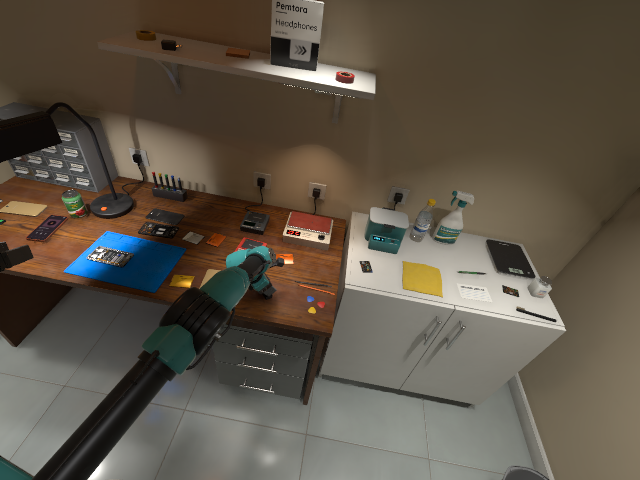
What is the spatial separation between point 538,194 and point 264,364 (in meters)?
1.429

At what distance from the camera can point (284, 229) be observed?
1.442 meters

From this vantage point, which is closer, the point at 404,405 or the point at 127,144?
the point at 127,144

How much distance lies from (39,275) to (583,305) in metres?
2.258

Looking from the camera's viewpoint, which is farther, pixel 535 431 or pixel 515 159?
pixel 535 431

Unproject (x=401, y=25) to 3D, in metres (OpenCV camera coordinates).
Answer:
(0.275, -0.724, 1.083)

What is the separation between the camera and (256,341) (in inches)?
51.95

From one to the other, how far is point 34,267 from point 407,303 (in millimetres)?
1385

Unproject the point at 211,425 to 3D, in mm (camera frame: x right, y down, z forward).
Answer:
(-517, 885, 1531)

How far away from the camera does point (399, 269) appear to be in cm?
134.1

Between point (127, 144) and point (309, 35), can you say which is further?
point (127, 144)

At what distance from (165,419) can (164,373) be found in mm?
1197

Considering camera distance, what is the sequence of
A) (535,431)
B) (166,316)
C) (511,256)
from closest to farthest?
(166,316) < (511,256) < (535,431)

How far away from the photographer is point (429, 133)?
1304mm

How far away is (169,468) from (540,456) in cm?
172.7

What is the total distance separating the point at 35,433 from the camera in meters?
1.416

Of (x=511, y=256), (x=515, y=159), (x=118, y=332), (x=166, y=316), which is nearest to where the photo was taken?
(x=166, y=316)

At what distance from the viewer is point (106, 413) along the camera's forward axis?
0.535 metres

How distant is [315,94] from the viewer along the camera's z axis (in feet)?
4.153

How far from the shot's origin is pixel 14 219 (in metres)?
1.326

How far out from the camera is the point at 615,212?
1.419 m

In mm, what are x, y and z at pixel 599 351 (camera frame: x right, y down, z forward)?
(1190, 475, 1367)

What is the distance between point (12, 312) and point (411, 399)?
83.12 inches
